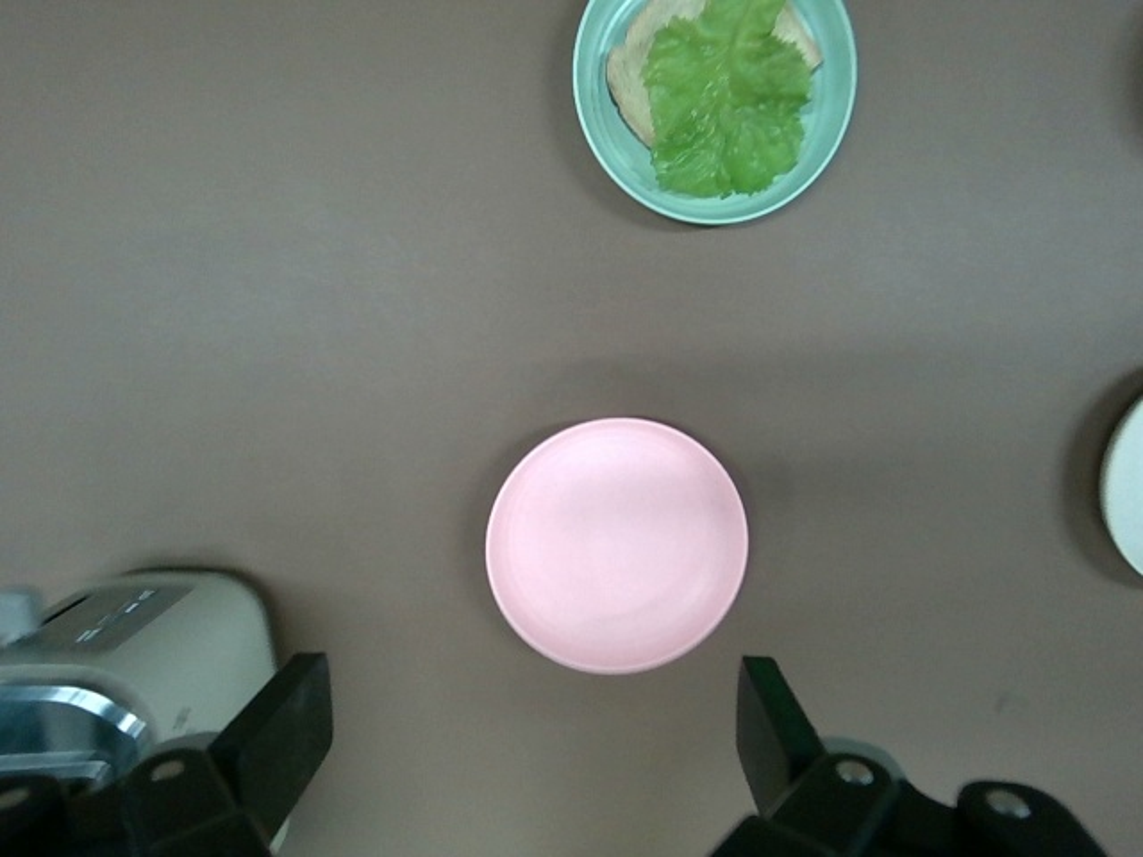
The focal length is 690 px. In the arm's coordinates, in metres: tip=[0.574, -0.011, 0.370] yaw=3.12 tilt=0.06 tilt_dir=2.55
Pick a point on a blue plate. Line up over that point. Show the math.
Blue plate: at (617, 147)
Going straight down, the gripper lands at: (540, 461)
Error right in the image: about 0.061 m
Error up in the image: about 0.227 m
Image right, in the arm's axes = (cos(yaw), sin(yaw)) = (cos(3.12), sin(3.12)) = (-1.000, 0.022)
Image up, in the arm's axes = (-sin(yaw), cos(yaw)) = (-0.022, -1.000)
Move = error right * image right + error up * image up = 0.061 * (-1.000, 0.022) + 0.227 * (-0.022, -1.000) = (-0.066, -0.226) m
Goal = tip + move = (0.574, -0.011) + (-0.066, -0.226) = (0.508, -0.237) m
Distance to move = sqrt((-0.066)^2 + (-0.226)^2) = 0.235 m
Lined up to begin with (within 0.02 m)? 0.235 >= 0.02, so no
